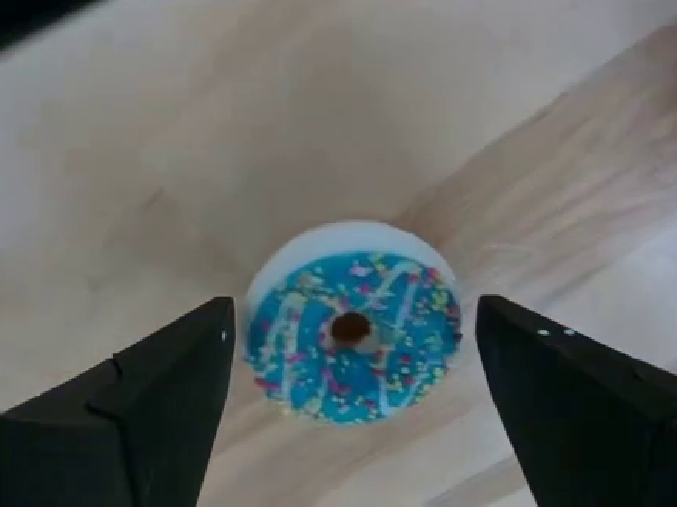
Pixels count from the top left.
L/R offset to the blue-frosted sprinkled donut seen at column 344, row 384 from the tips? left: 0.4 cm
